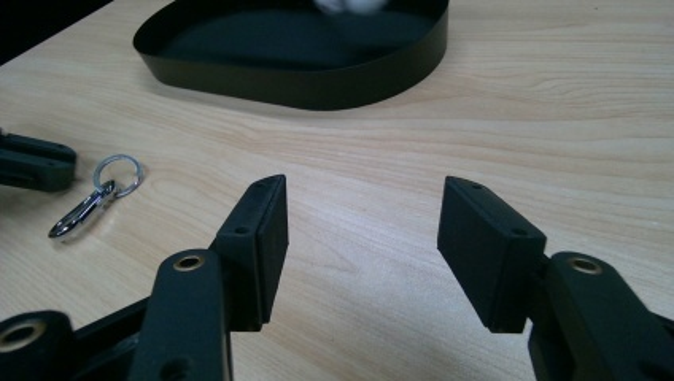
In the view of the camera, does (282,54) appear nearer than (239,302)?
No

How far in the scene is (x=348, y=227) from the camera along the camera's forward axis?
170mm

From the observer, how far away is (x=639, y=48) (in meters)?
0.21

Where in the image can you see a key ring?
[91,197]

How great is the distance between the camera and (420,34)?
0.27m

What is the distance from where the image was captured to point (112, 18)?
1.556ft

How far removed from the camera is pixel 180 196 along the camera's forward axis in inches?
8.35

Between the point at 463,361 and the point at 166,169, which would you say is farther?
the point at 166,169

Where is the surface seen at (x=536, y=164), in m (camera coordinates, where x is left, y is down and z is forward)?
(-0.100, -0.014, 0.171)

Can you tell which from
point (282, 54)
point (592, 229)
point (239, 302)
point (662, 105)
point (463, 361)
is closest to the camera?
point (239, 302)

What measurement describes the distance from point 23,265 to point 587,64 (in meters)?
0.36

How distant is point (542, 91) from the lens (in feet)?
0.67

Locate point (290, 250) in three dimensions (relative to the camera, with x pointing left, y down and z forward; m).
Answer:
(0.022, 0.029, 0.169)

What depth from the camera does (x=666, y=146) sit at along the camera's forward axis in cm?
16.2

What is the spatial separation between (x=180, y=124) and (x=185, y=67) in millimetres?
48

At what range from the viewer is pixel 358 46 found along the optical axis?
280 mm

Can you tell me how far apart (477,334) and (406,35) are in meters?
0.23

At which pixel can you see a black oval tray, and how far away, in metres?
(302, 88), 0.225 metres

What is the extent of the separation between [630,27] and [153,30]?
0.40 m
